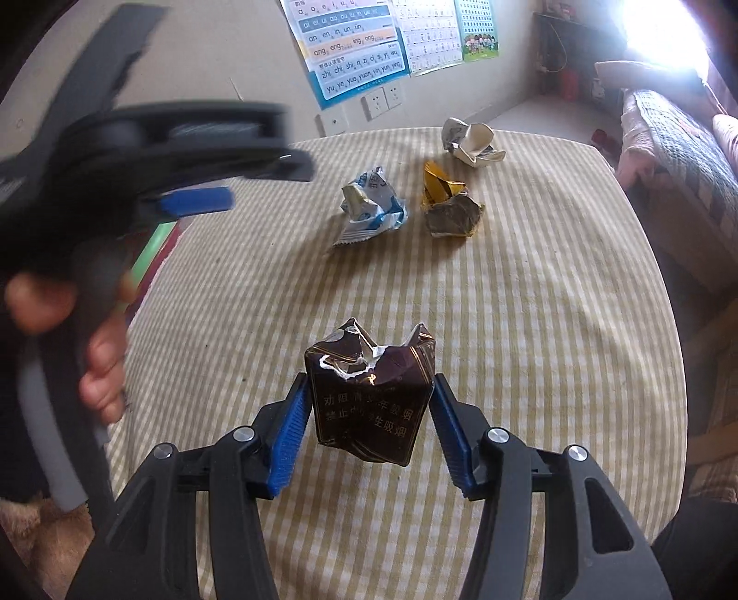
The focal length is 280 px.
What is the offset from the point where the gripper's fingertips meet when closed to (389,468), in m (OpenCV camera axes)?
(0.009, 0.048, 0.006)

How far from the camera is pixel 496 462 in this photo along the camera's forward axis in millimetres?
64

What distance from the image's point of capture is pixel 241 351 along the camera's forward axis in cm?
19.7

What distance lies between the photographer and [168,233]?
30.0 centimetres

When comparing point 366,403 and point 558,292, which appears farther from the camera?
point 558,292

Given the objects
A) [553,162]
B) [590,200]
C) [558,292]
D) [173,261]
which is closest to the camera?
[558,292]

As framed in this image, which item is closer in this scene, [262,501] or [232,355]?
[262,501]

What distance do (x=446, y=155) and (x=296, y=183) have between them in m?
0.178

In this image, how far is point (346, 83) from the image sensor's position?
618 mm

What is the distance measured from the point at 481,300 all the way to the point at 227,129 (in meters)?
0.167

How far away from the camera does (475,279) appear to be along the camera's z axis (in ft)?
0.604

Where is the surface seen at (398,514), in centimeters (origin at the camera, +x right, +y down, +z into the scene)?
(1.5, 10.6, 12.0)

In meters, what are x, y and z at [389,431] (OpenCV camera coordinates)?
(0.008, 0.048, 0.106)

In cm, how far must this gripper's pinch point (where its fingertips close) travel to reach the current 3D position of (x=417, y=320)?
6.4

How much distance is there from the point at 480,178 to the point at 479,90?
127.9 cm

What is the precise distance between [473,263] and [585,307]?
8.8 cm

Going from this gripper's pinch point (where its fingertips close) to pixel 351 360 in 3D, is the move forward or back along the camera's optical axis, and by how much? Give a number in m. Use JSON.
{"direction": "back", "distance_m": 0.024}

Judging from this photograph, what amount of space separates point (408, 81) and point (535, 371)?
1.027 metres

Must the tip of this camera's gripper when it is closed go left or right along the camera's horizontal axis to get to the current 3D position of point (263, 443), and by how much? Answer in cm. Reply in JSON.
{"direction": "left", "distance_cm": 3.2}

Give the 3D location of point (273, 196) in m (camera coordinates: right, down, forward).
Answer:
(-0.114, -0.135, 0.304)

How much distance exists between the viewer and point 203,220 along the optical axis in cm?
32.6

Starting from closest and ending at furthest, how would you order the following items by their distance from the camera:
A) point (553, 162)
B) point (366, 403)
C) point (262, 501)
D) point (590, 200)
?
point (366, 403) → point (262, 501) → point (590, 200) → point (553, 162)

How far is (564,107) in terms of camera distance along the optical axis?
1226 millimetres

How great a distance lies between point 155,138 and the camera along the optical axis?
55mm

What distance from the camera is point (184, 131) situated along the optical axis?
0.202ft

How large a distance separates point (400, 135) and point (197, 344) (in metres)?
0.335
